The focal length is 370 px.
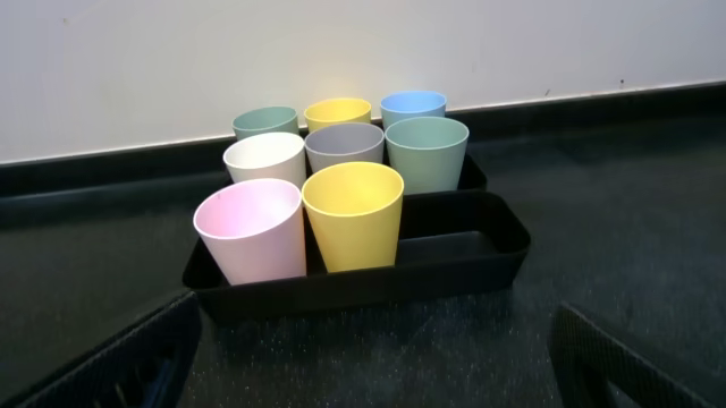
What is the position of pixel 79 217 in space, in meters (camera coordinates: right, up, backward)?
(-0.321, -0.014, -0.425)

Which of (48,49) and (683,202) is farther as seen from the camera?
(48,49)

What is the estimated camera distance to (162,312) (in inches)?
3.28

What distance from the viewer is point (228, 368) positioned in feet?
0.81

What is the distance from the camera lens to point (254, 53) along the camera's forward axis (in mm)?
431

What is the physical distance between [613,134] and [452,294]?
0.38 meters

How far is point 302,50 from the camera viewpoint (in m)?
0.43

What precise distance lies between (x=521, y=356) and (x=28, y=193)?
0.60 m

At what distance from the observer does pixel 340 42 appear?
433mm

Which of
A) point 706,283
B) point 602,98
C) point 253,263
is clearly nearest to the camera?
point 253,263

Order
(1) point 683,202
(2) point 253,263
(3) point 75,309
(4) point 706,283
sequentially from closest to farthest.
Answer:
1. (2) point 253,263
2. (4) point 706,283
3. (3) point 75,309
4. (1) point 683,202

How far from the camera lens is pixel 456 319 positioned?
0.866 feet

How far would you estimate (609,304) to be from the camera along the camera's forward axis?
26.2 centimetres

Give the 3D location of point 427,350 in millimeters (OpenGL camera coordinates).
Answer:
(48, -97, -244)

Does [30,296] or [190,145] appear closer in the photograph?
[30,296]

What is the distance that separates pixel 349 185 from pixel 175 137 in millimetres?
301

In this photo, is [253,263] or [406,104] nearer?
[253,263]

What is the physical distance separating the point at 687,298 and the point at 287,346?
287 millimetres

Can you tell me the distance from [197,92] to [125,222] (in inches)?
6.86

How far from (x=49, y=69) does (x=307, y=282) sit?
0.42 m

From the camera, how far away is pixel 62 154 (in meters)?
0.47

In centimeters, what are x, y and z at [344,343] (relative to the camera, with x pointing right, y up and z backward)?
(-0.7, -9.6, -25.4)

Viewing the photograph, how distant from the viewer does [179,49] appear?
42.1cm
